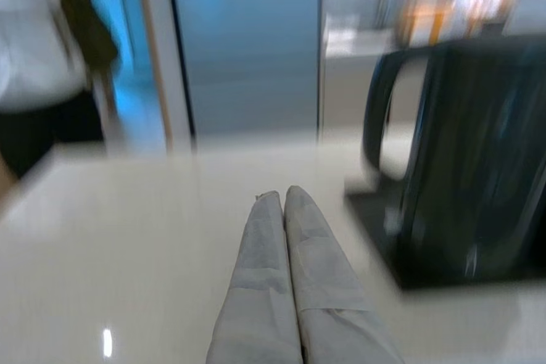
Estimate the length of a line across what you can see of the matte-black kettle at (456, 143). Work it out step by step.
Real size ≈ 24.0 cm
Opposite edges: (414, 264), (495, 37)
Size in pixels = √((495 - 414)² + (264 - 37)²) = 241 px
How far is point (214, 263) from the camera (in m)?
0.505
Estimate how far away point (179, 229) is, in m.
0.584
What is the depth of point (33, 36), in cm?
132.9
